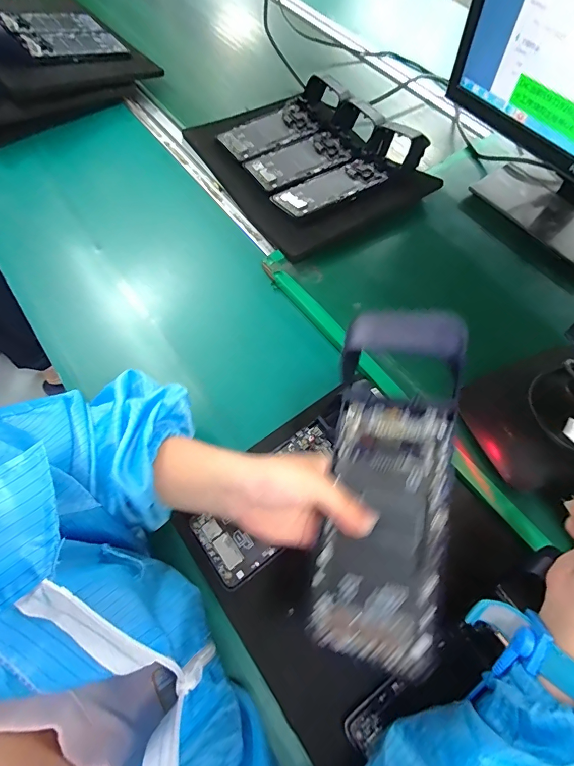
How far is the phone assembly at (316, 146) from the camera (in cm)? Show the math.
Edge pixels: (258, 183), (378, 113)
Actual size ≈ 20.8 cm
Size in the image = √((378 - 258)² + (183 - 113)²) = 139 px
Focal length ≈ 390 px
Distance = focal length · actual size / size in the image = 390 · 20.8 / 139 = 58.4 cm
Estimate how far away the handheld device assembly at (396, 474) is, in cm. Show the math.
Edge pixels: (406, 311), (371, 665)
Actual size ≈ 24.0 cm
Size in the image = √((406 - 371)² + (665 - 311)²) = 356 px
Distance = focal length · actual size / size in the image = 390 · 24.0 / 356 = 26.3 cm
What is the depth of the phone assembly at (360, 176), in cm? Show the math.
Edge pixels: (275, 205), (422, 134)
Actual size ≈ 22.9 cm
Size in the image = √((422 - 275)² + (205 - 134)²) = 163 px
Distance = focal length · actual size / size in the image = 390 · 22.9 / 163 = 54.8 cm
